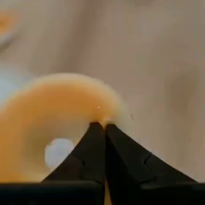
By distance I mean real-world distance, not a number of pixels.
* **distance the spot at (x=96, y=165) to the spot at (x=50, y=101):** 6.8 centimetres.
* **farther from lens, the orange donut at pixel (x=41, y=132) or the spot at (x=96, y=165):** The orange donut at pixel (x=41, y=132).
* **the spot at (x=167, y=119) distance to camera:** 26.0 centimetres.
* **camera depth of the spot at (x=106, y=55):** 29.0 centimetres.
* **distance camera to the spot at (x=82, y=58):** 28.1 centimetres.
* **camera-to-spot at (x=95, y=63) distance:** 28.1 centimetres.
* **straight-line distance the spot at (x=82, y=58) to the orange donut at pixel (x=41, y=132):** 16.7 centimetres.
